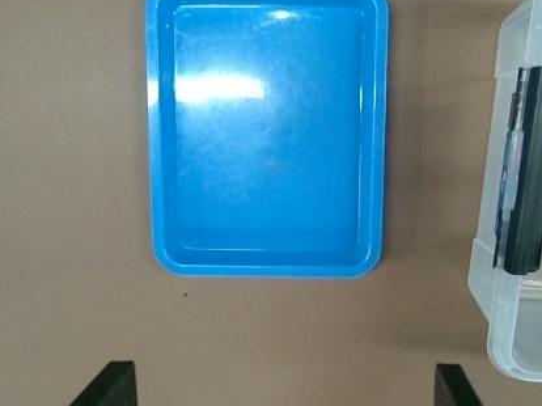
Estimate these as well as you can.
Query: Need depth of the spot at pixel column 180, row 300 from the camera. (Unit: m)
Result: 0.636 meters
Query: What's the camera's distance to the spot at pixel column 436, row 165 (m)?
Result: 0.586 meters
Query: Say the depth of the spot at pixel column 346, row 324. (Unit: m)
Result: 0.624 meters
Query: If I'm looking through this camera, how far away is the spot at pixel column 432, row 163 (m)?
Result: 0.586 meters
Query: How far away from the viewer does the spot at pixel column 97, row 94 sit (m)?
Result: 0.605 meters
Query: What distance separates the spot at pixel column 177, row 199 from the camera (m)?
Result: 0.615 meters
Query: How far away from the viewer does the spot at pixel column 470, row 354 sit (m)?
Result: 0.618 meters
